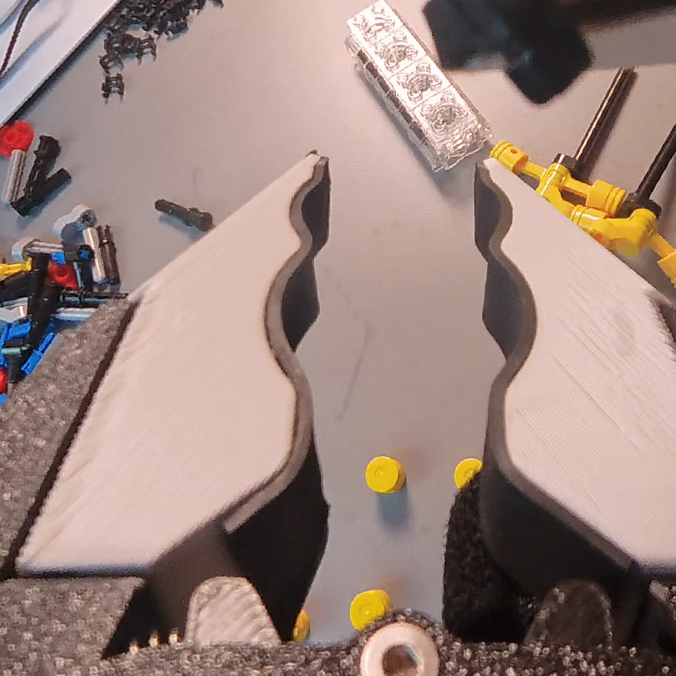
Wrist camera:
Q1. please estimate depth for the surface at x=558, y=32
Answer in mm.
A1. 34 mm.

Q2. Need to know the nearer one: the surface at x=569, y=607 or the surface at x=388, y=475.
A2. The surface at x=569, y=607.

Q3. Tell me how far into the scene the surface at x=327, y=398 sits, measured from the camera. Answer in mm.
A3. 221 mm.

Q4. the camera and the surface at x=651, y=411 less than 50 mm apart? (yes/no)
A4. No.

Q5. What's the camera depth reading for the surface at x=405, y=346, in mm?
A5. 217 mm.

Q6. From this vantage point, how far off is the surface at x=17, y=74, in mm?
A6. 298 mm.

